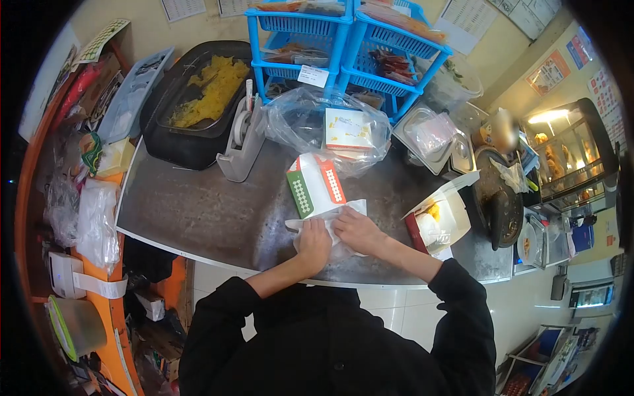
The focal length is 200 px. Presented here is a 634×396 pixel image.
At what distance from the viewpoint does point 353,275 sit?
473 millimetres

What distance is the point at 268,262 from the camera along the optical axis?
45.3cm

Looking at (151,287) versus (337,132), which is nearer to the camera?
(337,132)

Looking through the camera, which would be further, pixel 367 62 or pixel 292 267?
pixel 367 62

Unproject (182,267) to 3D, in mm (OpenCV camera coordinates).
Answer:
(-898, 424, 1019)

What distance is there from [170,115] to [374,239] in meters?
0.730

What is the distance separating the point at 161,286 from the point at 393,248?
1502 millimetres

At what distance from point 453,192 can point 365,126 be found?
323mm

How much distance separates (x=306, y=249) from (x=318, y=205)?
0.109 meters

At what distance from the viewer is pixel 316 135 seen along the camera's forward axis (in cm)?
53.1

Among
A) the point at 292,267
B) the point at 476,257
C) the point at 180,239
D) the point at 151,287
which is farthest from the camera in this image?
the point at 151,287

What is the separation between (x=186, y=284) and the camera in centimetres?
100.2

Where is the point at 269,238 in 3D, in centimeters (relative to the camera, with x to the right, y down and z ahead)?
(-12.4, 8.7, 46.0)

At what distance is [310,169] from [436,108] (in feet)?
1.444

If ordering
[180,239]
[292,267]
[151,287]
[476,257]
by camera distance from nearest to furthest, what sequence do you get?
1. [292,267]
2. [180,239]
3. [476,257]
4. [151,287]

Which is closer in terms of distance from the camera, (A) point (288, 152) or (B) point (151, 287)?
(A) point (288, 152)

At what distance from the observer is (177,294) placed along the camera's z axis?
0.975m

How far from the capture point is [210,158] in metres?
0.486

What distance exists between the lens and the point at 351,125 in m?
0.450

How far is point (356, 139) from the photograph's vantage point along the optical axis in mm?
440

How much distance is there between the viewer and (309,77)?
37.9 cm

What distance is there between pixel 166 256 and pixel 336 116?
1324 mm

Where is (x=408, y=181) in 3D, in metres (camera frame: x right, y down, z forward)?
(0.250, -0.055, 0.556)
